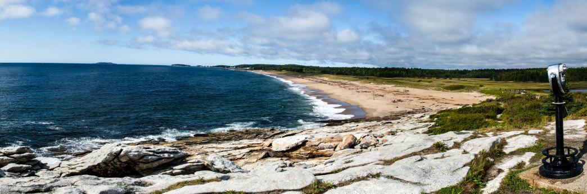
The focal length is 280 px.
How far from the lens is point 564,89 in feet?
21.8

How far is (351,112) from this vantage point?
39.6 meters

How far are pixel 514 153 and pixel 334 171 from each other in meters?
6.63

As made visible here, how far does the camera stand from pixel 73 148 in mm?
22734

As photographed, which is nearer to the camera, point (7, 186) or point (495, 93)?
point (7, 186)

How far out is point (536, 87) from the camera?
77.2m

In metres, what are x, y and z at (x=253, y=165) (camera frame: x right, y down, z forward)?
(-2.20, 3.82, 15.25)

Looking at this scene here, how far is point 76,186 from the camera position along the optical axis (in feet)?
29.5

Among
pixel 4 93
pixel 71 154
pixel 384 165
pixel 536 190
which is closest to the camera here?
pixel 536 190

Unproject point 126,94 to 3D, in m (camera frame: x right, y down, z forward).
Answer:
(-35.23, -0.53, 58.12)

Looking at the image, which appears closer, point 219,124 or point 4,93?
point 219,124

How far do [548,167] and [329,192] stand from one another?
571cm

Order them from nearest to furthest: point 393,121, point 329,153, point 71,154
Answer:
point 329,153, point 71,154, point 393,121

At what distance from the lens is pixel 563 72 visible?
6590 millimetres

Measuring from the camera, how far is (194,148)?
2116 centimetres

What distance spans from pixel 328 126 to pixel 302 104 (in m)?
20.9

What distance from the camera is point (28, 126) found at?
2917 centimetres

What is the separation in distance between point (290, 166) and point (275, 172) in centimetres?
401

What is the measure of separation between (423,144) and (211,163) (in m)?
9.87

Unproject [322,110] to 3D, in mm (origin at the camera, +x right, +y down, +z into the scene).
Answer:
(4448, 2030, 42250)

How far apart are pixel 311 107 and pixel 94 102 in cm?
3646

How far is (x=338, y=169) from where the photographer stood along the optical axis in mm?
10062

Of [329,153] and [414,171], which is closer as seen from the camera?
[414,171]
